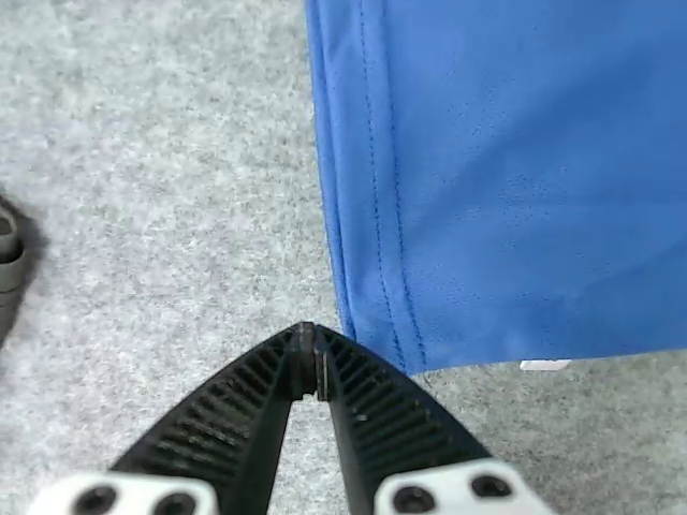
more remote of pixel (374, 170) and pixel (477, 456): pixel (374, 170)
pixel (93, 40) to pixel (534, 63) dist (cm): 12.8
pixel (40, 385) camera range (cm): 17.3
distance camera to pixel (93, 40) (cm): 14.3
